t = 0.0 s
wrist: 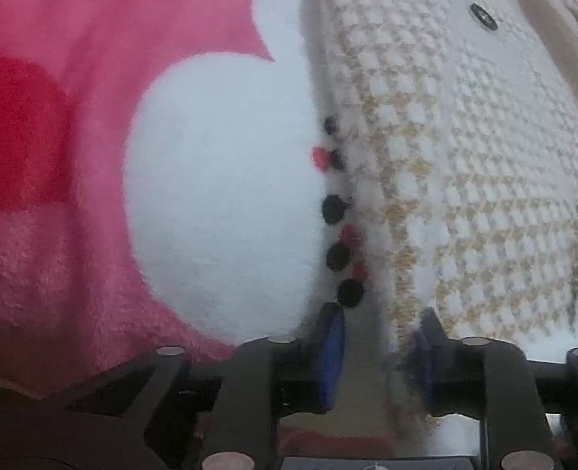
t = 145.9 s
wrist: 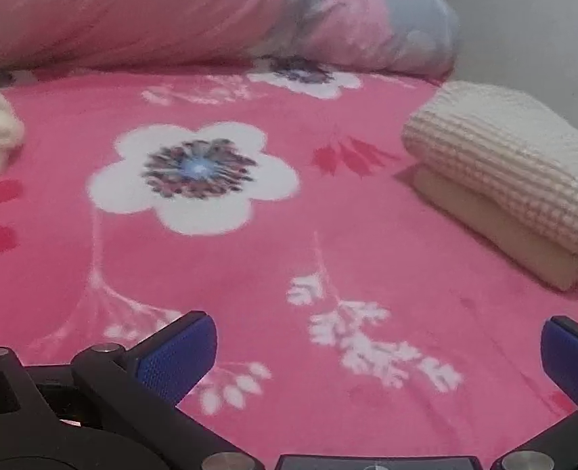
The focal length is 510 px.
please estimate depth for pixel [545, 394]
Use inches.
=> Pixel [545, 394] sits 14.5 inches from the camera.
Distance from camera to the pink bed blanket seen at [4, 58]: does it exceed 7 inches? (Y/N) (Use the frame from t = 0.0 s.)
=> N.
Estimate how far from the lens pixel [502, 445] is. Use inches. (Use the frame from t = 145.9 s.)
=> By my estimate, pixel [502, 445] is 12.8 inches from the camera.
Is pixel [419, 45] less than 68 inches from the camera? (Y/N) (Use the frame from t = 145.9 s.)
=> Y.
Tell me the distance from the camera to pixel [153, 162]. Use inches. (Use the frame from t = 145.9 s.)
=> The range from the camera to pixel [153, 162] is 23.2 inches.
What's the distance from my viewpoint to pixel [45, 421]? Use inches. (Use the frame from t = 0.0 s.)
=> Along the camera's viewing axis, pixel [45, 421] is 2.8 inches out.
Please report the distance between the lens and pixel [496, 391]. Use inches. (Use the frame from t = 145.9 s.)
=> The camera is separated from pixel [496, 391] by 14.6 inches.
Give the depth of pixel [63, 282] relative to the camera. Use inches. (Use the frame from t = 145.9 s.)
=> Pixel [63, 282] is at a depth of 16.1 inches.
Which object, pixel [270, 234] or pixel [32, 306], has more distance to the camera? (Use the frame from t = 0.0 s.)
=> Depth comparison of pixel [270, 234] and pixel [32, 306]: the farther is pixel [270, 234].
